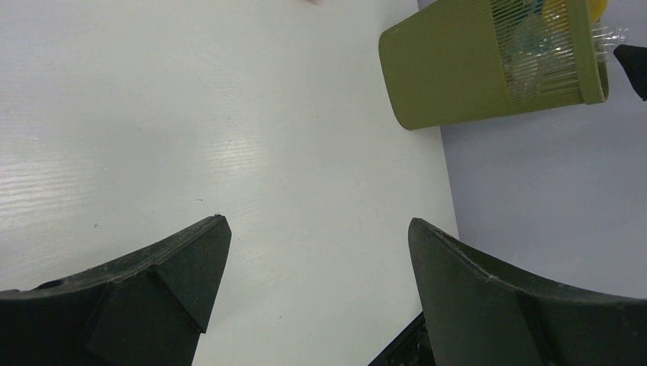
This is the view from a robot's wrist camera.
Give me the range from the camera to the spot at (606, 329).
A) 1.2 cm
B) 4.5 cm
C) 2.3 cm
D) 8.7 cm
B
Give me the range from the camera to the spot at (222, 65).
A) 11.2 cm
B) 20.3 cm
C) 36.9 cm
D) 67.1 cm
C
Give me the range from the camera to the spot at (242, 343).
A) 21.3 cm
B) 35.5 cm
B
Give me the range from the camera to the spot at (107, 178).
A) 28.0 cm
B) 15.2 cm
A
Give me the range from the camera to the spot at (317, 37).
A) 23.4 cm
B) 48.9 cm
B
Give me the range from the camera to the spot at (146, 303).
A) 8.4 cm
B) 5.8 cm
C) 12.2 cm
A
